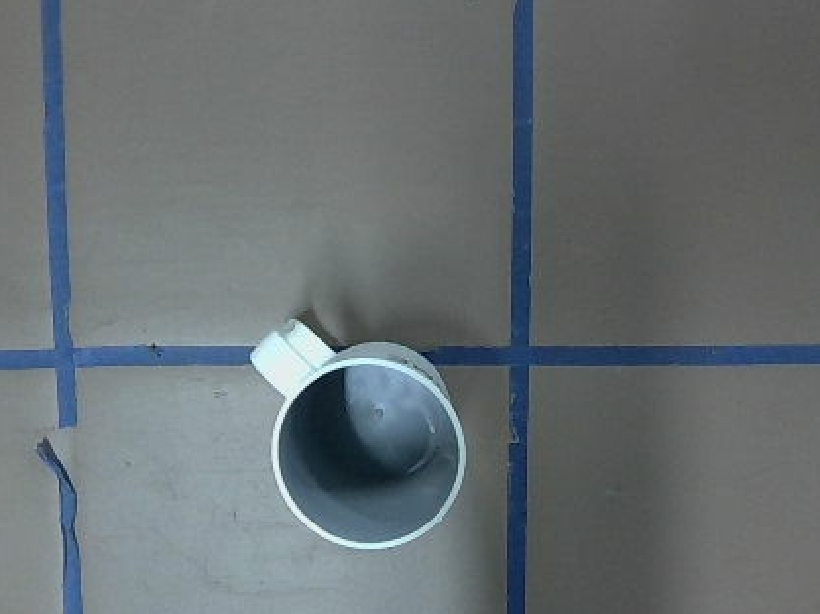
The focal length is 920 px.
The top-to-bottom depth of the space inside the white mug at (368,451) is 9.9cm.
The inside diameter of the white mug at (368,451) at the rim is 8.0cm.
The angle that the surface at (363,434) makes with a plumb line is 87 deg.
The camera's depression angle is 84 deg.
